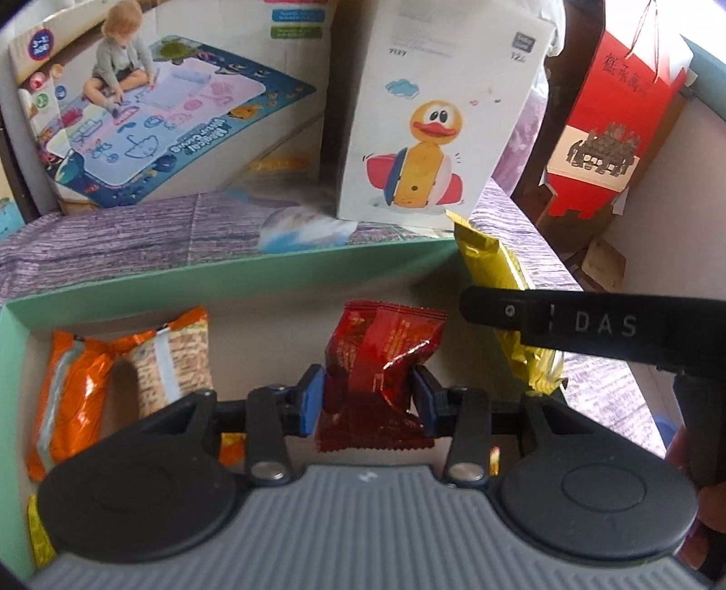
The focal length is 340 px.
Nearer to camera: the surface at 454,297, or the surface at 598,213? Reply in plain English.
Should be the surface at 454,297.
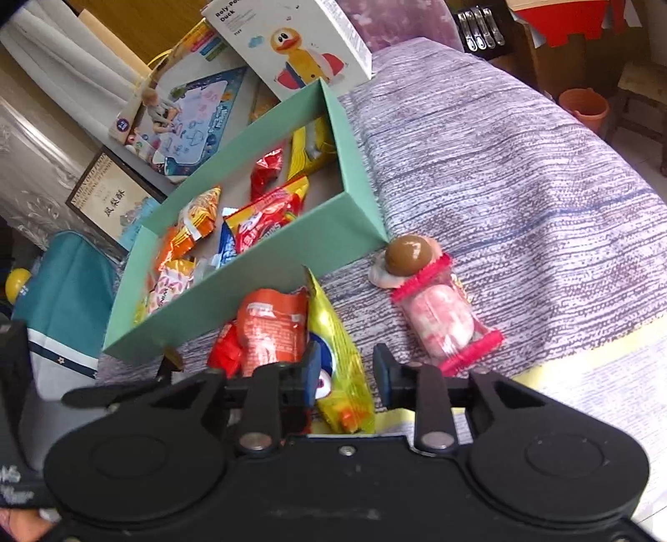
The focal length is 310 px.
Nearer to camera: the surface at 482,111, or the surface at 575,211? Reply in plain English.
Should be the surface at 575,211.
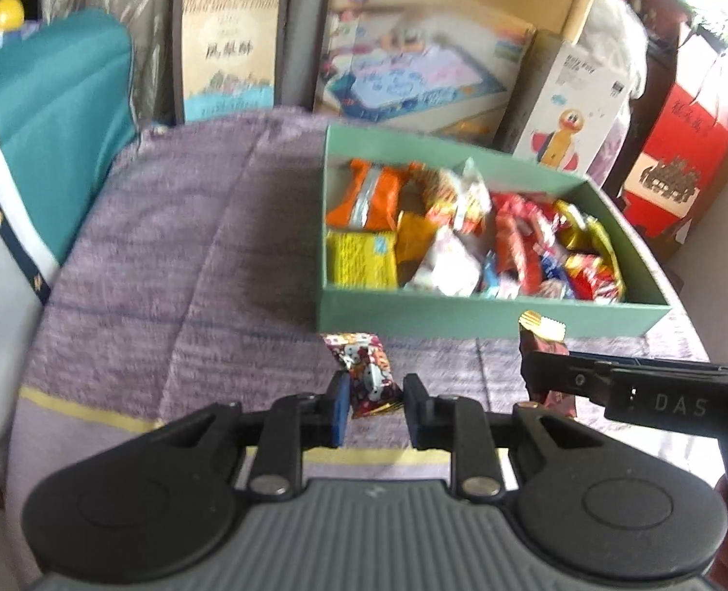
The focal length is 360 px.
Nearer to camera: the surface at 471,407, or the surface at 351,360? Reply in plain English.
Should be the surface at 471,407.
